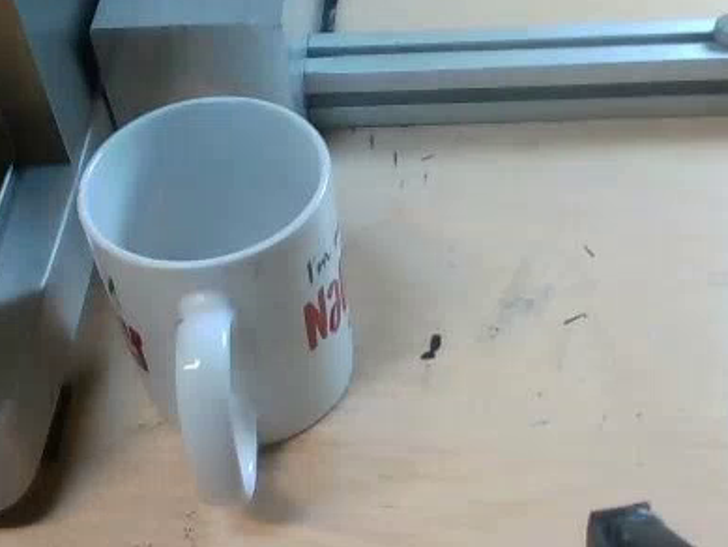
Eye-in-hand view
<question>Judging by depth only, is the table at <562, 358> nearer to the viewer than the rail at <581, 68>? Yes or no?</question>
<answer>yes</answer>
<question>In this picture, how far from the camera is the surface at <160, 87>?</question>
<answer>around 46.6 cm</answer>
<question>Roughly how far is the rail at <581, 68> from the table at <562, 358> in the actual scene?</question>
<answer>around 13.8 cm</answer>
